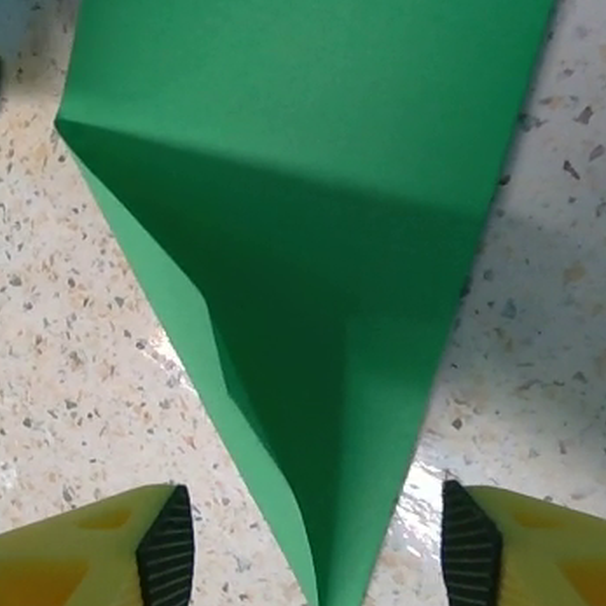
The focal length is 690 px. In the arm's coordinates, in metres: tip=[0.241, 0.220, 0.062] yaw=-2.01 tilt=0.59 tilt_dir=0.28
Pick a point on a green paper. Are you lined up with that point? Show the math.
Green paper: at (315, 14)
Where the gripper would land: (422, 426)
Gap right in the image ≈ -0.020 m
Gap up in the image ≈ 0.085 m
Image right, in the arm's axes = (cos(yaw), sin(yaw)) = (cos(-2.01), sin(-2.01)) = (-0.425, -0.905)
Image up, in the arm's axes = (-sin(yaw), cos(yaw)) = (0.905, -0.425)
Move = gap right * image right + gap up * image up = -0.020 * (-0.425, -0.905) + 0.085 * (0.905, -0.425) = (0.085, -0.018) m
New position = tip + move = (0.241, 0.220) + (0.085, -0.018) = (0.326, 0.202) m
Length of the move = sqrt(0.085^2 + (-0.018)^2) = 0.087 m
Lined up (within 0.02 m)? 0.087 >= 0.02, so no
